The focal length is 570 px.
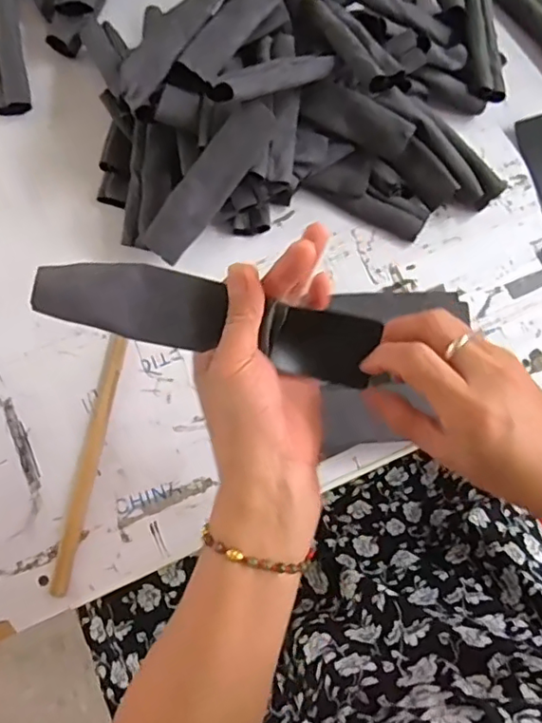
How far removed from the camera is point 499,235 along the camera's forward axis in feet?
1.834

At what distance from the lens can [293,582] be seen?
1.050 feet

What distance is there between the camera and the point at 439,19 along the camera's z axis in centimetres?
57.9

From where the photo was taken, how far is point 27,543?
0.452 m

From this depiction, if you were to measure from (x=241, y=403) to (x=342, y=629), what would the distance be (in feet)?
0.843

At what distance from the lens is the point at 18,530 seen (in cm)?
45.3

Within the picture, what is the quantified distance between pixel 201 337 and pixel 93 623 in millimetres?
402

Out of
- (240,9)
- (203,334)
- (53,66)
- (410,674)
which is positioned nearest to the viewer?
(203,334)

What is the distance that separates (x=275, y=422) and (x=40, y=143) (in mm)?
413

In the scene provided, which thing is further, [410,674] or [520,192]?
[520,192]

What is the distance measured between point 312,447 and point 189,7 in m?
0.425

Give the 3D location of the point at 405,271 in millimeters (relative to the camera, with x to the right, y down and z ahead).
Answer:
(128, -86, 540)

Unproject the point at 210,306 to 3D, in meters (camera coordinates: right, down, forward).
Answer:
(-0.036, -0.032, 0.335)

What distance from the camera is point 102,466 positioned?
1.552 ft

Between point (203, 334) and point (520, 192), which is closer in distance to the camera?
point (203, 334)

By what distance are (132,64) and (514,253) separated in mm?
390

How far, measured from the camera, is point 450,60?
55.3 centimetres

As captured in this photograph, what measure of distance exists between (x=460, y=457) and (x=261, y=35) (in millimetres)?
429

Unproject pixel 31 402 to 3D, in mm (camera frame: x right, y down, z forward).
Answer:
(-204, 35, 484)

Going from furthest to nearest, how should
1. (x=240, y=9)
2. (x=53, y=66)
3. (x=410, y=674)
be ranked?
1. (x=53, y=66)
2. (x=240, y=9)
3. (x=410, y=674)

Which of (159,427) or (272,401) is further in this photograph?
(159,427)

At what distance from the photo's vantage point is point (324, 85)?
0.517 metres

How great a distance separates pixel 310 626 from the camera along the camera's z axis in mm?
481
